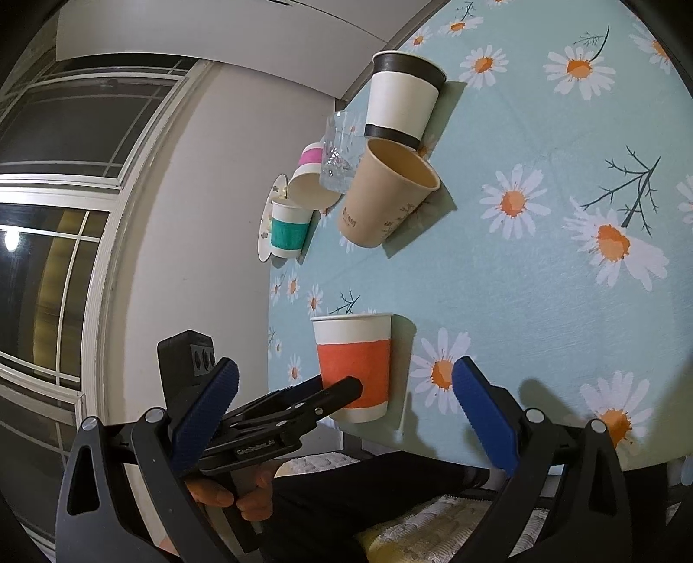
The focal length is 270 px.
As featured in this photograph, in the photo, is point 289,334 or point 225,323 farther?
point 225,323

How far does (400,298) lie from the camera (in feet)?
0.779

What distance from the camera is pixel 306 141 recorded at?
3.856 ft

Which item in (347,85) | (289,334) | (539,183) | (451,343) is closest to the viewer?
(539,183)

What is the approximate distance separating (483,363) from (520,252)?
0.077 metres

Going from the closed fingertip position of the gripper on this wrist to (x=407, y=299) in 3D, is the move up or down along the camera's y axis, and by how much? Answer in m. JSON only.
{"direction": "up", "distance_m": 0.026}

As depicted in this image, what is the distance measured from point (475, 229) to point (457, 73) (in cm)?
17.4

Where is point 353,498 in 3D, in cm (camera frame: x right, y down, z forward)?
(1.7, 33.7, 32.8)

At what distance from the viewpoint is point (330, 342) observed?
0.205 meters

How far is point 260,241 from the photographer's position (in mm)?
638

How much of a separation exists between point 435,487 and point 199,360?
0.505m

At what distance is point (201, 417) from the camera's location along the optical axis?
7.5cm

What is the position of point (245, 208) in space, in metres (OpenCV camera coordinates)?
(-0.367, -0.297, 0.923)

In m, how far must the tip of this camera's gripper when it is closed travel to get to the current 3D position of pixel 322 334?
0.083

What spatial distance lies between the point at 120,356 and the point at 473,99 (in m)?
0.958

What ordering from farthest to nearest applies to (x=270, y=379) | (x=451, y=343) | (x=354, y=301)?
(x=270, y=379)
(x=354, y=301)
(x=451, y=343)

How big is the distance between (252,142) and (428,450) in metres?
1.235

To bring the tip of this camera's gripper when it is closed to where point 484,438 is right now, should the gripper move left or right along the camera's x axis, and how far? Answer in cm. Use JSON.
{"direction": "right", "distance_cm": 4.9}

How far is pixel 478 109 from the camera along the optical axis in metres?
0.168

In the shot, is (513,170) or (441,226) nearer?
(513,170)

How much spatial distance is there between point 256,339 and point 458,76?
847 mm

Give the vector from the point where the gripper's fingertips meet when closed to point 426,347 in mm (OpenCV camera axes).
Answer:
(66, 12, 74)

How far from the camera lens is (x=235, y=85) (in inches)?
40.51

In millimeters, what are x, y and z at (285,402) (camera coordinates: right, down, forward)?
(-57, 113, 243)

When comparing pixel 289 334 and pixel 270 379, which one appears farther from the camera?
pixel 270 379

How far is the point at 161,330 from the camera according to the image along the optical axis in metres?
0.670

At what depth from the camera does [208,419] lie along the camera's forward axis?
79 millimetres
